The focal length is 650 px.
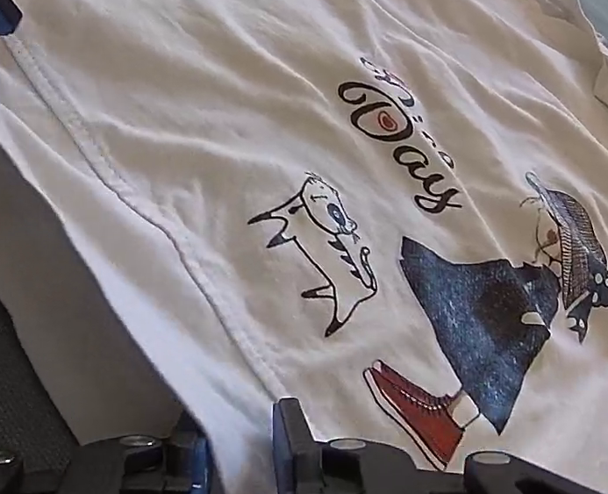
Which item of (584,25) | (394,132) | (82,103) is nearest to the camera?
(82,103)

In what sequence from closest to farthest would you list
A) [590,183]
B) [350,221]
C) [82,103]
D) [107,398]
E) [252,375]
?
[107,398] → [252,375] → [82,103] → [350,221] → [590,183]

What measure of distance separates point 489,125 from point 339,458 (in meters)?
0.248

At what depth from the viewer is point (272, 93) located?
240 mm

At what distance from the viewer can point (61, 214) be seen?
0.538 feet

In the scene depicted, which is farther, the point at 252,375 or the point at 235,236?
the point at 235,236

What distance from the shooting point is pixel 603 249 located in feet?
1.012

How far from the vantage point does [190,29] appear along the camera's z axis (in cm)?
23.8

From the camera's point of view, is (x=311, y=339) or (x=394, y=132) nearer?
(x=311, y=339)

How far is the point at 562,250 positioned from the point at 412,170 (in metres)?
0.081

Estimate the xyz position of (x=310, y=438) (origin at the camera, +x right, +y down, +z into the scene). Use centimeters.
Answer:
(0.1, 3.4, 11.4)

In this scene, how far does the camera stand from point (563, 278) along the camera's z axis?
27.3 centimetres

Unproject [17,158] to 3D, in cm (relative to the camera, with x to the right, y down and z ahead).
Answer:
(-7.8, -2.5, 16.7)

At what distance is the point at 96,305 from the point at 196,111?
0.088 meters

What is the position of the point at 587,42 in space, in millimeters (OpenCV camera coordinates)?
(212, -150, 436)

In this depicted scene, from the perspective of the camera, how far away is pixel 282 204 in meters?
0.215

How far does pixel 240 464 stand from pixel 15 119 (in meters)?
0.119

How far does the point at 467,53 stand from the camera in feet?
1.143

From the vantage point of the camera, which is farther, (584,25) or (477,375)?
(584,25)

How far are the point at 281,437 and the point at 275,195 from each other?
0.109 metres

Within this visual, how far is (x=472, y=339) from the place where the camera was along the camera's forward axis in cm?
22.8

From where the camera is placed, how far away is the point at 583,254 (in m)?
0.283

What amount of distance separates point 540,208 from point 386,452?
215 millimetres
